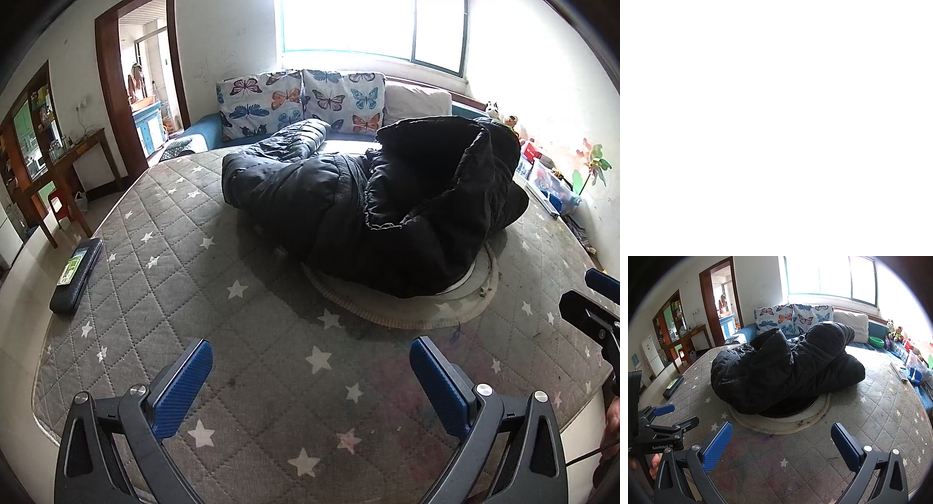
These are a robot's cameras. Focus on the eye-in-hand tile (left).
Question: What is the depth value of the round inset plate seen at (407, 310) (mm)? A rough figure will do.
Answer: 231

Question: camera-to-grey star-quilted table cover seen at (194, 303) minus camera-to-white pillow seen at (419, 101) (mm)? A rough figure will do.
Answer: -1062

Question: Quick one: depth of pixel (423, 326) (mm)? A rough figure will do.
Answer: 220

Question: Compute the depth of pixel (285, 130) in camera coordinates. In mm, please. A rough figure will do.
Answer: 493

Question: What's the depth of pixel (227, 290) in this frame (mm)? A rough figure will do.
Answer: 257

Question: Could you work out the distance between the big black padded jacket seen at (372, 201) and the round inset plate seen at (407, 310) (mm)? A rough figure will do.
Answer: 121

